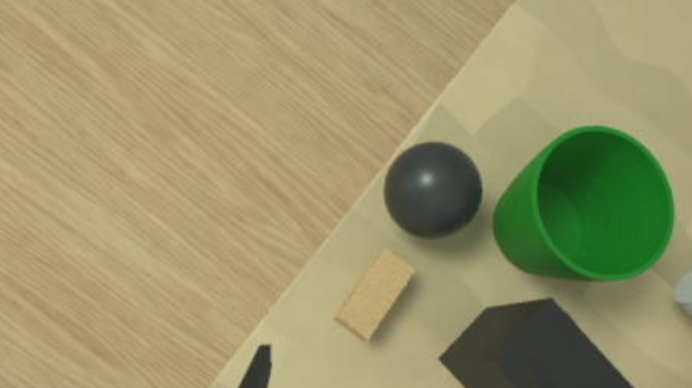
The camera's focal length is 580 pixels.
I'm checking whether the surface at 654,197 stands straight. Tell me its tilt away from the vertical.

Approx. 5 deg

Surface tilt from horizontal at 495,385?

Approx. 90 deg

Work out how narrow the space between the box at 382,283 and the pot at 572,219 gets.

Approx. 2.7 inches

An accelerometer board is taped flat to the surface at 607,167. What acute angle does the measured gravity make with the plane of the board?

Approx. 9 deg

